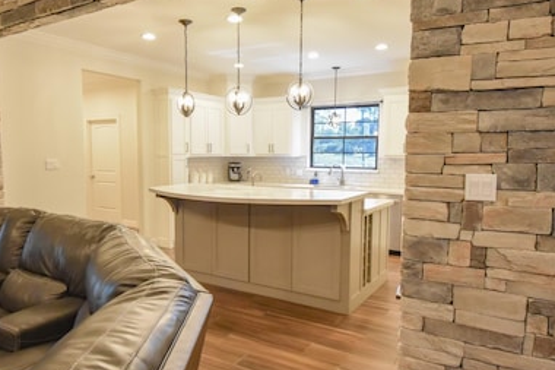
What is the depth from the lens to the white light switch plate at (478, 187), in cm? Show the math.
Edges: (464, 187), (497, 187)
Real span parallel to the image plane ≈ 13.5 cm
Span in the image = 497 − 464 = 33 px
Focal length ≈ 420 px
Depth = focal length × real span ÷ span in the image = 420 × 13.5 ÷ 33 = 171.8 cm
